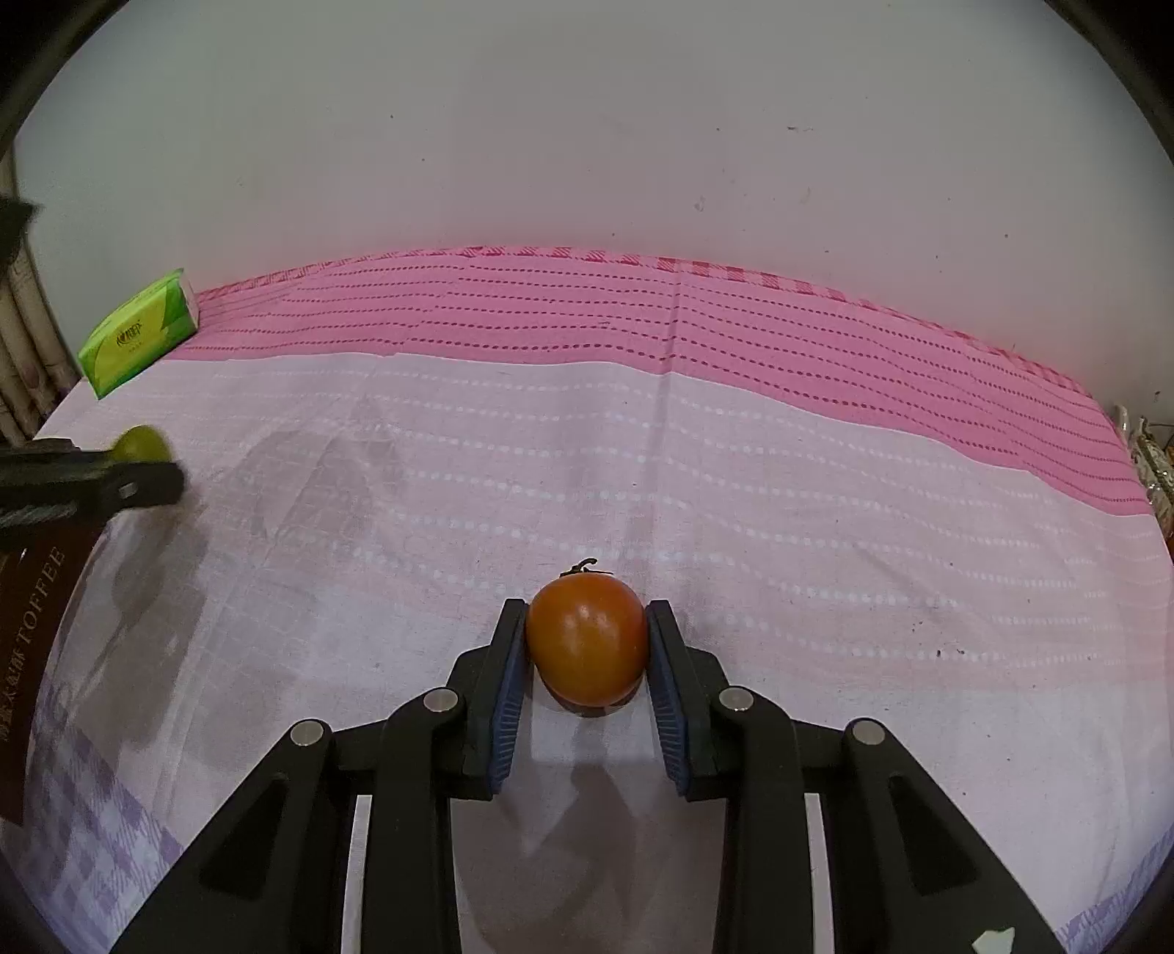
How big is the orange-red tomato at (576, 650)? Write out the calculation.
Real span ≈ 3.0 cm
Endpoints: (540, 676), (643, 603)
Span in pixels = sqrt((643 - 540)^2 + (676 - 603)^2) = 126 px
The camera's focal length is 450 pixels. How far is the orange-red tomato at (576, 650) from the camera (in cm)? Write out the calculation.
Depth = focal length * real span / span in pixels = 450 * 3.0 / 126 = 10.7 cm
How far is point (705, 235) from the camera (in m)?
0.274
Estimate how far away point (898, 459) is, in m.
0.169
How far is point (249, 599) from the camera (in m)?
0.126
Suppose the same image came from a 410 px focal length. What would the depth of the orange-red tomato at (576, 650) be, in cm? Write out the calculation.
Depth = focal length * real span / span in pixels = 410 * 3.0 / 126 = 9.8 cm
